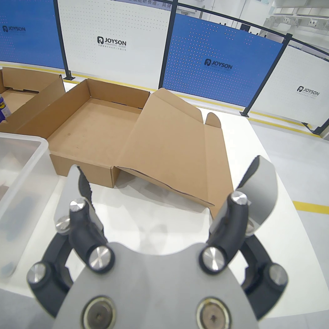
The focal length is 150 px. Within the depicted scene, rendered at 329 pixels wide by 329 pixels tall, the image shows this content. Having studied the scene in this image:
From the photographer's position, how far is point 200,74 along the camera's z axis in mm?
2146

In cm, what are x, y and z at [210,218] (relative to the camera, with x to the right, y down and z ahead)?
(9.2, 10.7, 30.2)

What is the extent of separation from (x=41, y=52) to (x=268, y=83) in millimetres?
3490

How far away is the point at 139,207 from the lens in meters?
0.288

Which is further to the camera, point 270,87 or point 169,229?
point 270,87

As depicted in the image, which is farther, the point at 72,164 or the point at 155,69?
the point at 155,69

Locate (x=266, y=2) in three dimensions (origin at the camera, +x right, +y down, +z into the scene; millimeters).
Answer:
(1596, -2521, 2019)

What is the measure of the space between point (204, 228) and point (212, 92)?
8.203ft

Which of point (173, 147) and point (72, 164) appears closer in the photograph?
point (72, 164)

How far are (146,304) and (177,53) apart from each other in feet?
8.157

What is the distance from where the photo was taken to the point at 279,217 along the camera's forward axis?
334 millimetres

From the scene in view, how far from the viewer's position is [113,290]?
49 mm

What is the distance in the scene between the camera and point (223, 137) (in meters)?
0.483

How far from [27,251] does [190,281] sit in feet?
0.924

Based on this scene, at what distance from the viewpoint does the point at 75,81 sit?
2.231m

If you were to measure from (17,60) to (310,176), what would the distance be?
15.081ft

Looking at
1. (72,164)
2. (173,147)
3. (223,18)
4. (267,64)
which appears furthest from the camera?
(267,64)

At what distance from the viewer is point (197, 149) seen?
404 millimetres

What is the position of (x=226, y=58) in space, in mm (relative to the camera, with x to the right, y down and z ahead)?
(852, -1443, 1957)

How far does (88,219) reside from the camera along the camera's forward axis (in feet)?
0.233

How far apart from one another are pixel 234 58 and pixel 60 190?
2.514 meters

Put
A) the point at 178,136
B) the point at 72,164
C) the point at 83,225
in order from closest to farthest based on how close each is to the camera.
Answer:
1. the point at 83,225
2. the point at 72,164
3. the point at 178,136

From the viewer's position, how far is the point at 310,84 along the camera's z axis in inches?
80.36
